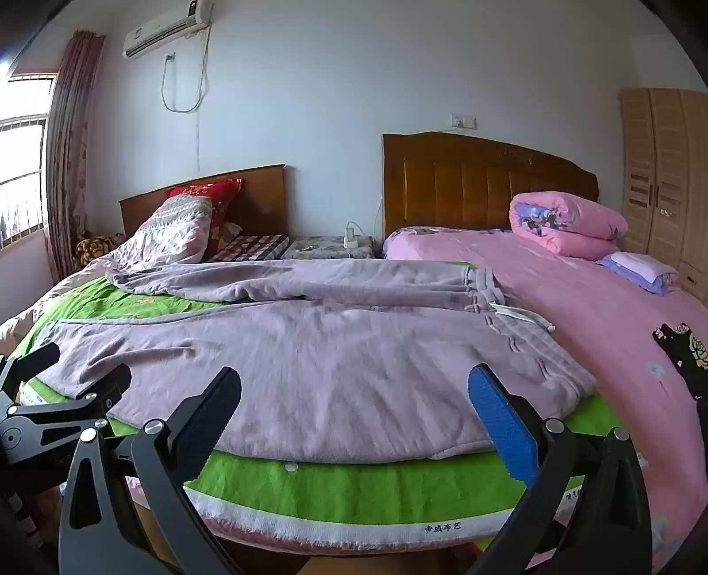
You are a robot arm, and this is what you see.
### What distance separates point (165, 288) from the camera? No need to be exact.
The depth is 0.46 meters.

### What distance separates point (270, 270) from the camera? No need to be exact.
The depth is 0.57 meters.

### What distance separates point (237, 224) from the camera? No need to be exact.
The depth is 1.66 meters.

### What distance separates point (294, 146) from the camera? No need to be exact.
The depth is 1.51 meters.

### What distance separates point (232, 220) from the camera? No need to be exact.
The depth is 1.65 meters.

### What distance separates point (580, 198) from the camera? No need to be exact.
The depth is 1.02 meters.

